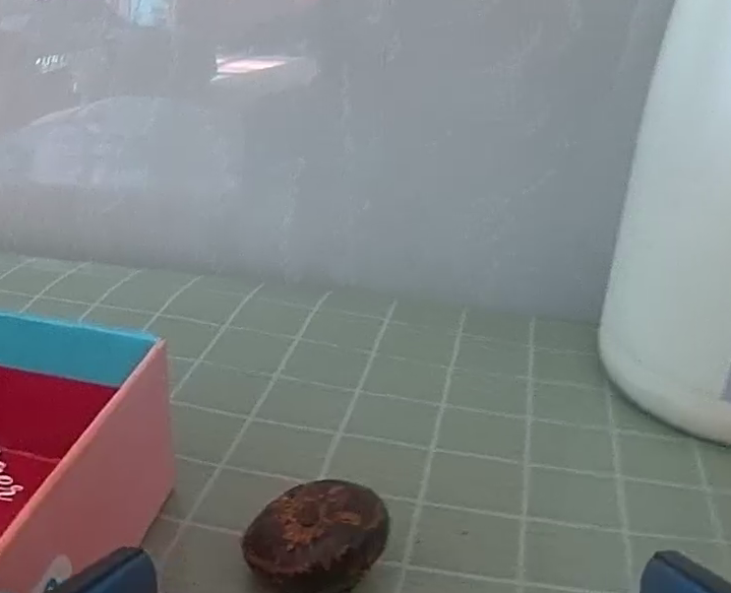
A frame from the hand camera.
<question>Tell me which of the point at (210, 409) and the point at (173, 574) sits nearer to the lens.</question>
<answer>The point at (173, 574)</answer>
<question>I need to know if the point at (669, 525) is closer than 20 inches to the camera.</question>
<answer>Yes</answer>
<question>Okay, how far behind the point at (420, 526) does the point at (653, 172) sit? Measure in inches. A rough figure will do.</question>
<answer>2 inches</answer>
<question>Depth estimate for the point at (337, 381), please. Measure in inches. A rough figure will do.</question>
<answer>13 inches</answer>
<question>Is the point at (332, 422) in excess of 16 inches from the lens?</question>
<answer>No</answer>
